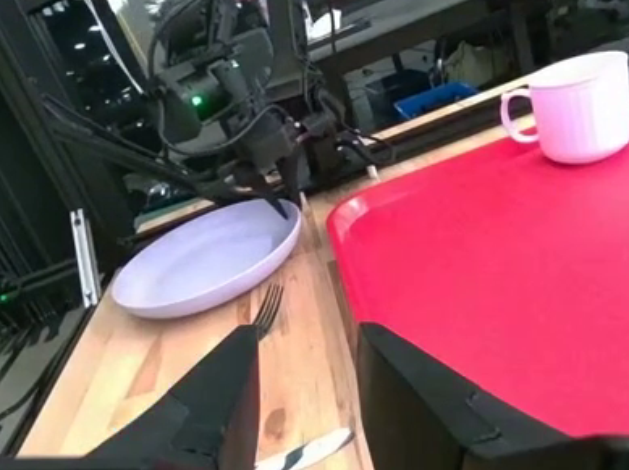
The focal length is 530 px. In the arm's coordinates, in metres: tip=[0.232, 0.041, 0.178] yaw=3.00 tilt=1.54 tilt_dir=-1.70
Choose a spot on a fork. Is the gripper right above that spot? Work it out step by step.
Fork: pixel (272, 296)
Spot straight below the gripper: below the picture
Gap right in the picture ≈ -0.068 m
Gap up in the picture ≈ 0.385 m
Picture right, in the arm's axes = (cos(yaw), sin(yaw)) = (cos(3.00), sin(3.00)) = (-0.990, 0.141)
Picture up, in the arm's axes = (-sin(yaw), cos(yaw)) = (-0.141, -0.990)
Move = gap right × picture right + gap up × picture up = -0.068 × (-0.990, 0.141) + 0.385 × (-0.141, -0.990) = (0.013, -0.391) m
New position = tip + move = (0.232, 0.041) + (0.013, -0.391) = (0.245, -0.350) m
Distance to move = √(0.013² + (-0.391)²) = 0.391 m
Lined up (within 0.02 m)? 0.391 ≥ 0.02, so no
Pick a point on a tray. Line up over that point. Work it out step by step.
Tray: pixel (566, 276)
Spot straight below the gripper: below the picture
Gap right in the picture ≈ 0.164 m
Gap up in the picture ≈ 0.266 m
Picture right, in the arm's axes = (cos(yaw), sin(yaw)) = (cos(3.00), sin(3.00)) = (-0.990, 0.141)
Picture up, in the arm's axes = (-sin(yaw), cos(yaw)) = (-0.141, -0.990)
Move = gap right × picture right + gap up × picture up = 0.164 × (-0.990, 0.141) + 0.266 × (-0.141, -0.990) = (-0.200, -0.240) m
New position = tip + move = (0.232, 0.041) + (-0.200, -0.240) = (0.032, -0.199) m
Distance to move = √((-0.200)² + (-0.240)²) = 0.312 m
Lined up already (within 0.02 m)? 0.312 ≥ 0.02, so no
